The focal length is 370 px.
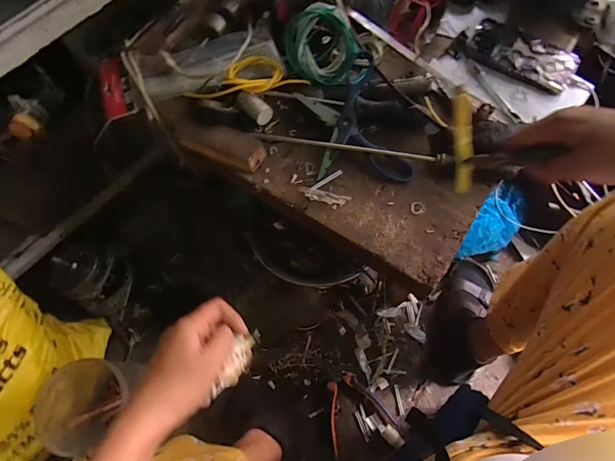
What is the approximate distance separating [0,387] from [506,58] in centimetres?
89.8

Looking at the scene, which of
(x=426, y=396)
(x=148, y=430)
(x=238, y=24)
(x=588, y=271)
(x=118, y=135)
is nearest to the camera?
(x=148, y=430)

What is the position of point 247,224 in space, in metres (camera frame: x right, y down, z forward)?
(-0.121, -0.012, 0.764)

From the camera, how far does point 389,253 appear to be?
0.479 meters

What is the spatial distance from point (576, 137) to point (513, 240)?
1.909 feet

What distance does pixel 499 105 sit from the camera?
1.737 ft

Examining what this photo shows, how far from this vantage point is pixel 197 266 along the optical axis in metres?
0.853

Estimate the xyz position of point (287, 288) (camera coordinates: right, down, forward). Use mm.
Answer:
(-42, 126, 797)

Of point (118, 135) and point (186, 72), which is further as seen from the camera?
point (118, 135)

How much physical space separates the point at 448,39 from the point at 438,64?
0.047 meters

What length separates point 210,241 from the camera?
2.830ft

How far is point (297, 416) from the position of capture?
718 millimetres

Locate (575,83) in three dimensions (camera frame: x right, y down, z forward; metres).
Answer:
(0.403, -0.221, 0.525)

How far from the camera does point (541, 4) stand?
0.552 metres

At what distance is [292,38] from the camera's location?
0.547 meters

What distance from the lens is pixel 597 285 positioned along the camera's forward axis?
384 mm

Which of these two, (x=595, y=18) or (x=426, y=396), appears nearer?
(x=595, y=18)

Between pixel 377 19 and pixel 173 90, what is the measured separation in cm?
35.1

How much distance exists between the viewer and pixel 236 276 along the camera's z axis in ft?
2.755

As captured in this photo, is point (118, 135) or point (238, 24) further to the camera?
point (118, 135)

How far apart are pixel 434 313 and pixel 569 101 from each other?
44.2cm

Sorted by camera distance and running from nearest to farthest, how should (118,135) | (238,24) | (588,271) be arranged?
(588,271), (238,24), (118,135)

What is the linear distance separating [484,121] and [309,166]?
0.246 metres
